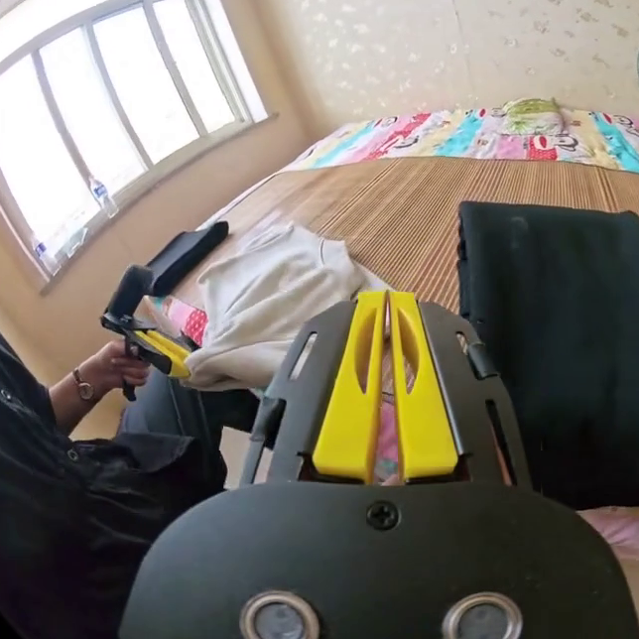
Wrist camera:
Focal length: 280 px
Prompt: how far past the point at (538, 128) is the point at (254, 77), depth-wise
Round it. Spell it out.
Response: Thirty-eight inches.

Prompt: What's the range from the camera to the point at (348, 129)? Round it. Spell it out.
Response: Seventy-one inches.

Prompt: Which is at a greater distance from the camera, the point at (425, 150) or the point at (457, 94)?
Response: The point at (457, 94).

Prompt: Need depth of the point at (339, 179) from the camera. Round it. Spell it out.
Response: Forty-three inches.

Prompt: distance camera the point at (496, 76)
Round it. Spell it out.
Response: Thirty-nine inches.

